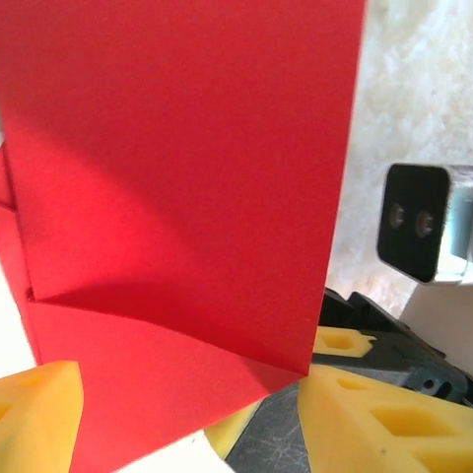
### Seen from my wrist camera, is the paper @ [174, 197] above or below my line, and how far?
up: 3.8 centimeters

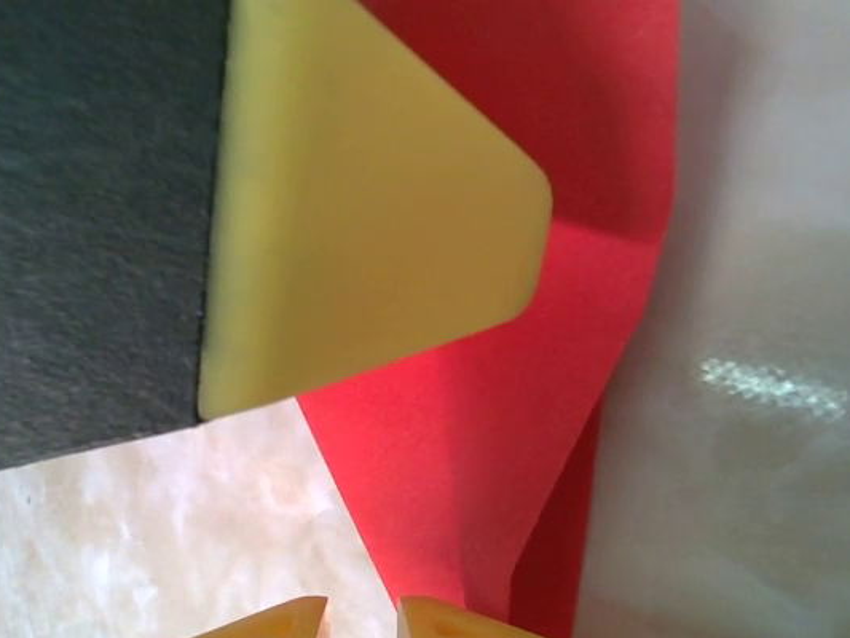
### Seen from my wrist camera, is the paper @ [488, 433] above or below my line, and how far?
up: 2.3 centimeters

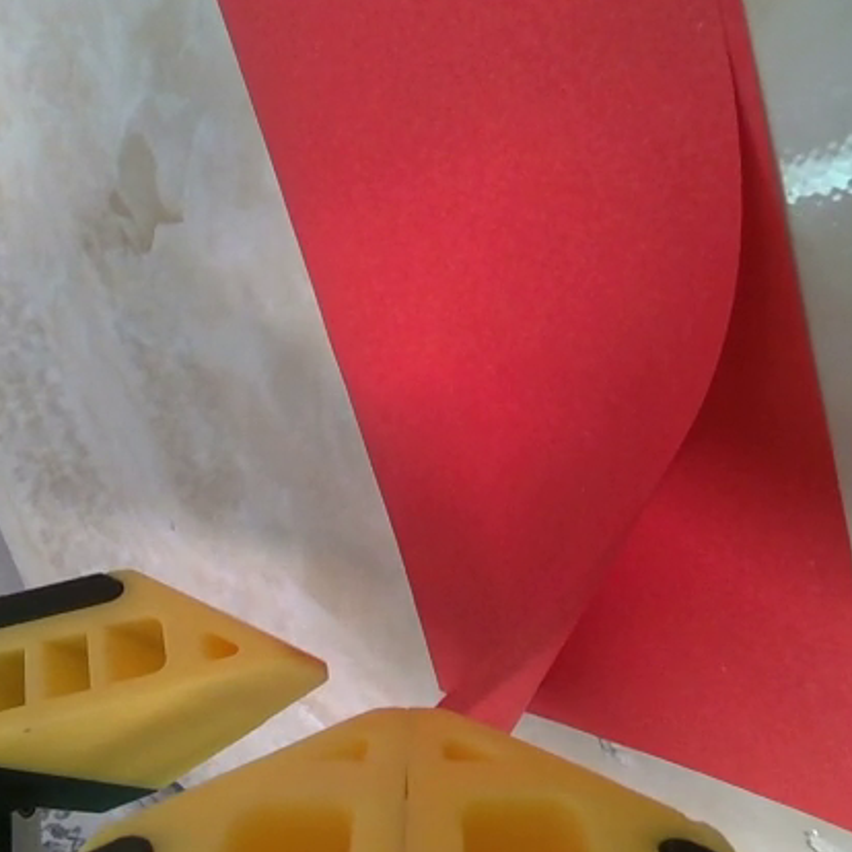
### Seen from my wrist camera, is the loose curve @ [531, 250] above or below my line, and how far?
up: 4.7 centimeters

